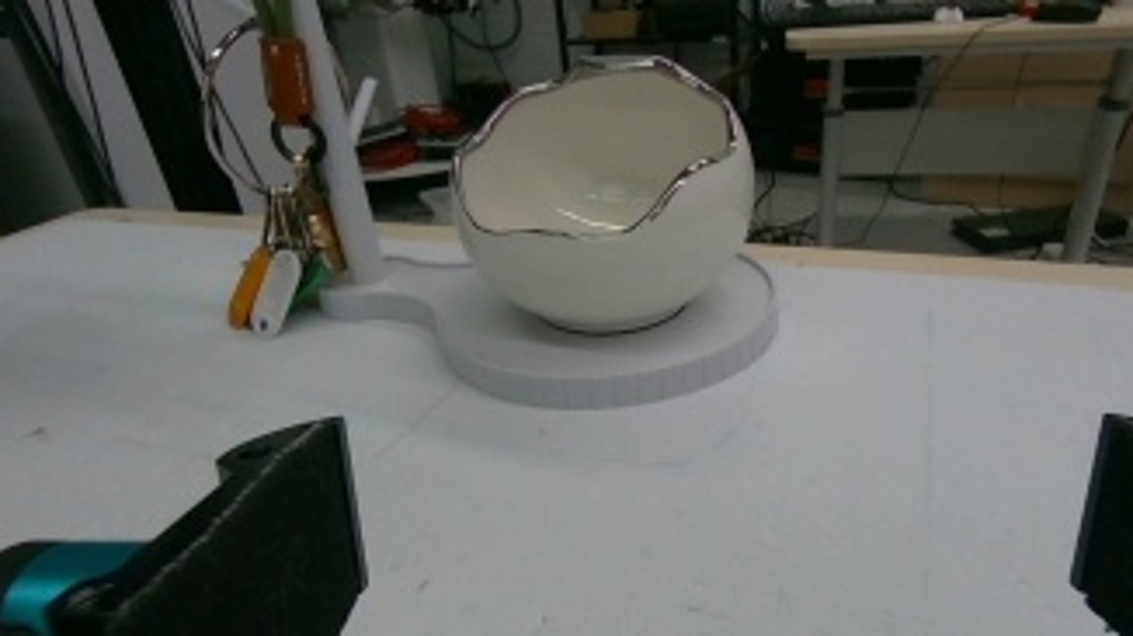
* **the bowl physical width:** 12.4cm
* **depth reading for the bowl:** 38.2cm
